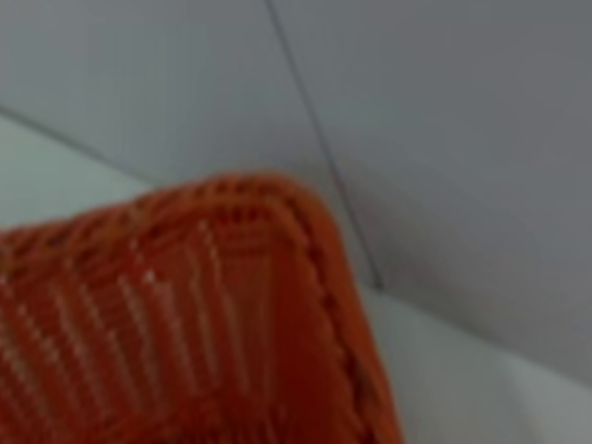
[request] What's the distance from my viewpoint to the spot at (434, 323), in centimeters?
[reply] 45.3 centimetres
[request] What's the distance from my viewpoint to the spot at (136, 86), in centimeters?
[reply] 48.8 centimetres
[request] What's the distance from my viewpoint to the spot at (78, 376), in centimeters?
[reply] 43.3 centimetres
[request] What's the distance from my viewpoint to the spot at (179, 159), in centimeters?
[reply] 51.4 centimetres
